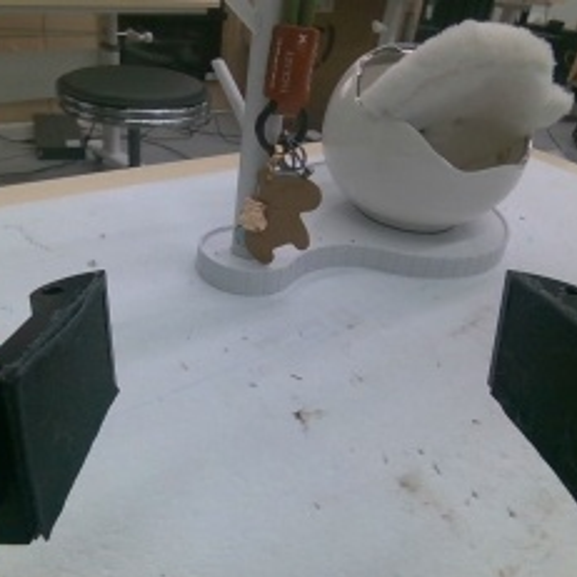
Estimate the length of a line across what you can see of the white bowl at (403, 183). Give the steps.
True size ≈ 12.4 cm
Edge pixels: (335, 90), (490, 209)
Size in the image = sqrt((490 - 335)^2 + (209 - 90)^2) = 195 px
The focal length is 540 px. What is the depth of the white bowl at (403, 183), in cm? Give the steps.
Distance = focal length * true size / size in the image = 540 * 12.4 / 195 = 34.3 cm
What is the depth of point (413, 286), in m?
0.335
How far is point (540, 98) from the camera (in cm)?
31.0
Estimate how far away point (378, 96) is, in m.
0.312
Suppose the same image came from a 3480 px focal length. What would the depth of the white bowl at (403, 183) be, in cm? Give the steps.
Distance = focal length * true size / size in the image = 3480 * 12.4 / 195 = 221.3 cm
